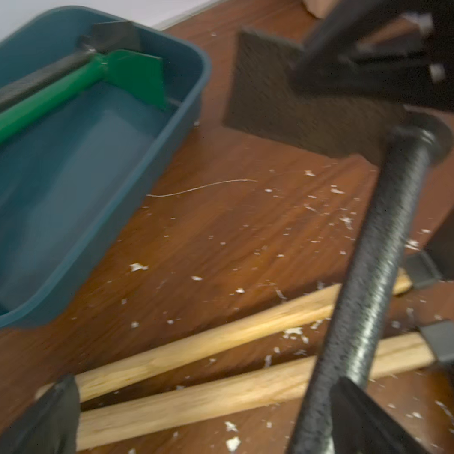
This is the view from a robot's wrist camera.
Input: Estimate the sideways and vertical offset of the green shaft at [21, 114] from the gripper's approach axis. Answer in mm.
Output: You'd move 194mm left and 42mm up.
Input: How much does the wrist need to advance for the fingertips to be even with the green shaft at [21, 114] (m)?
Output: Approx. 0.266m.
